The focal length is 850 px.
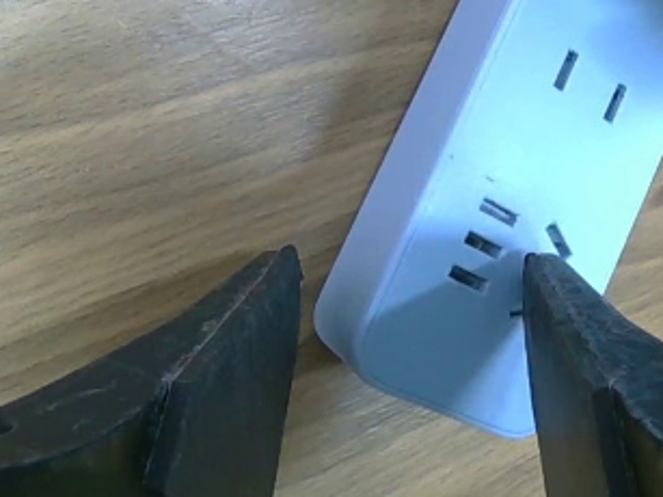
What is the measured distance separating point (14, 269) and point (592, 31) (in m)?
0.11

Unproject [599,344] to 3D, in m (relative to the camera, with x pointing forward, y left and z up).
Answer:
(0.097, -0.031, -0.011)

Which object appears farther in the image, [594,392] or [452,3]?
[452,3]

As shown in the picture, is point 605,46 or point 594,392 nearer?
point 594,392

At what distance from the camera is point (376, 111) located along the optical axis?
165mm

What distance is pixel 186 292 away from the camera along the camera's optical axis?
0.16 metres

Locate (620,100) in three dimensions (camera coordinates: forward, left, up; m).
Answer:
(0.151, -0.054, 0.028)

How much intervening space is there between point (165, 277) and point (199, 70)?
1.47 inches

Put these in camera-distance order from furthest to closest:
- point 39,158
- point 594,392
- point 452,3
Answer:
1. point 452,3
2. point 39,158
3. point 594,392

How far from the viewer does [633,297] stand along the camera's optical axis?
19.3 centimetres

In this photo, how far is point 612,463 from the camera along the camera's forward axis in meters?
0.07

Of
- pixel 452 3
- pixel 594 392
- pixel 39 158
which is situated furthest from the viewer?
pixel 452 3

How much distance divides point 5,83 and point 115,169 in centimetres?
2.2

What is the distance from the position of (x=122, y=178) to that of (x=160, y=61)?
0.02 m

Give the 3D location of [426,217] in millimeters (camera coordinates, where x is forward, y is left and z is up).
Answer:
(143, -16, 5)

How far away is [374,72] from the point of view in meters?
0.16

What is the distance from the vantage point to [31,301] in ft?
0.49

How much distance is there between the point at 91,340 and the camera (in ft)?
0.50

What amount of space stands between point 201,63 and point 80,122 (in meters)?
0.02

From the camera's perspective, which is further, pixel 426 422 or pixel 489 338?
pixel 426 422

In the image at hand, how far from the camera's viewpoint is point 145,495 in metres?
0.08

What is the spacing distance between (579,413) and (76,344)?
0.307 feet

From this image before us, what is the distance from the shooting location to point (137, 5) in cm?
14.7
